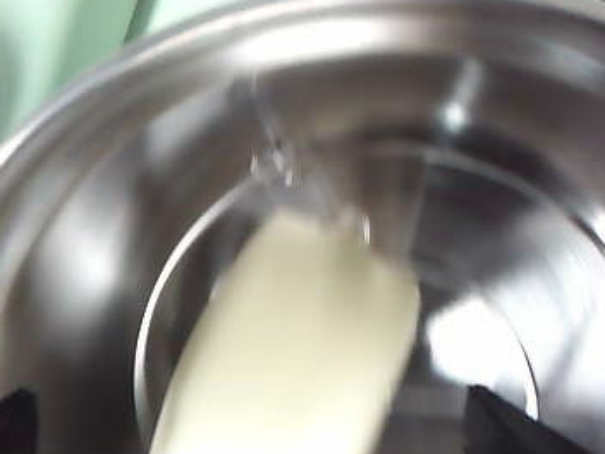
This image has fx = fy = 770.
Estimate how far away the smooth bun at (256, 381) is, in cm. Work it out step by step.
Physical size ≈ 3.4 cm
Endpoints: (184, 348), (377, 438)
Size in the image = √((377 - 184)² + (438 - 348)²) = 213 px
Depth = focal length · physical size / size in the image = 770 · 3.4 / 213 = 12.3 cm
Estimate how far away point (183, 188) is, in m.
0.14
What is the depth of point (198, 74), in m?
0.11
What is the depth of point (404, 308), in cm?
13.1
